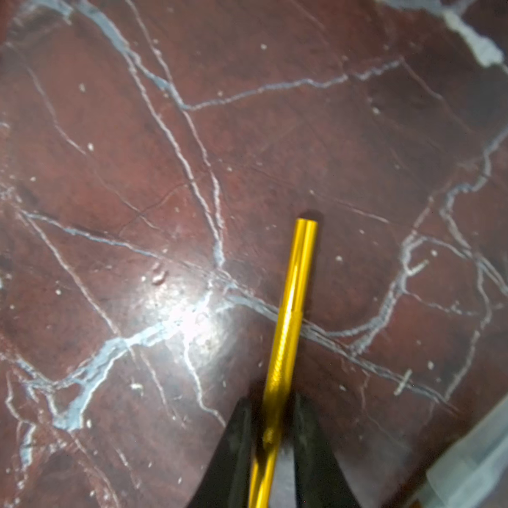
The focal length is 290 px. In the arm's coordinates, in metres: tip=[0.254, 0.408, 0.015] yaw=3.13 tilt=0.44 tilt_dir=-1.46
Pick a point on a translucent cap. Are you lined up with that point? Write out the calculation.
Translucent cap: pixel (464, 475)
Where the gripper would land: (271, 412)
Gap right in the picture ≈ 0.058 m
Gap up in the picture ≈ -0.011 m
Picture right, in the arm's axes = (cos(yaw), sin(yaw)) = (cos(3.13), sin(3.13)) = (-1.000, 0.012)
Picture up, in the arm's axes = (-sin(yaw), cos(yaw)) = (-0.012, -1.000)
Move = gap right × picture right + gap up × picture up = 0.058 × (-1.000, 0.012) + (-0.011) × (-0.012, -1.000) = (-0.058, 0.012) m
Target = tip + move = (0.254, 0.408) + (-0.058, 0.012) = (0.196, 0.420) m
Distance to move = √((-0.058)² + 0.012²) = 0.059 m
Lined up (within 0.02 m)? 0.059 ≥ 0.02, so no
